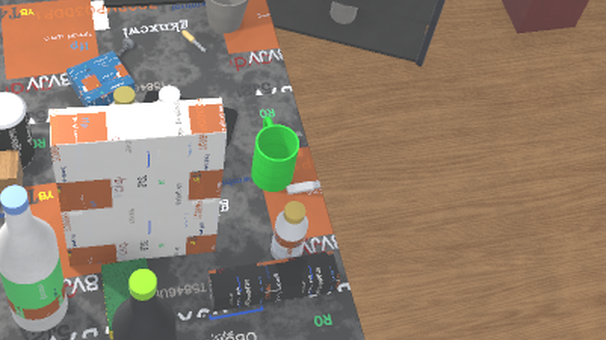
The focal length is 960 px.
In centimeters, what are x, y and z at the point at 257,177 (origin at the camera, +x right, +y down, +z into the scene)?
(-7.0, 1.1, 148.4)

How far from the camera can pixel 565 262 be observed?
8.395ft

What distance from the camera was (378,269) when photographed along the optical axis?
2.481 metres

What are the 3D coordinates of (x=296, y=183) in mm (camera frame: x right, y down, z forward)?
(-10, 21, 1506)

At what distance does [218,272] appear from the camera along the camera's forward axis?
1373 mm

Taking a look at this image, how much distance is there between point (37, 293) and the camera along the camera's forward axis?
48.90 inches

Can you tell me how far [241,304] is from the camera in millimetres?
1385

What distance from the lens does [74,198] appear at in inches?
48.78

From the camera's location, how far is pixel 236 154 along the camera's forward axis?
152.9 centimetres

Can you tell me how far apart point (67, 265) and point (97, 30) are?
0.440m

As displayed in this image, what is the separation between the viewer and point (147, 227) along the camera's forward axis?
4.384ft

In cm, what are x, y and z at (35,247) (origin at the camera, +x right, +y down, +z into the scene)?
(-32.3, 9.3, 117.1)

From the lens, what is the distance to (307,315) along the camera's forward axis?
140.0cm
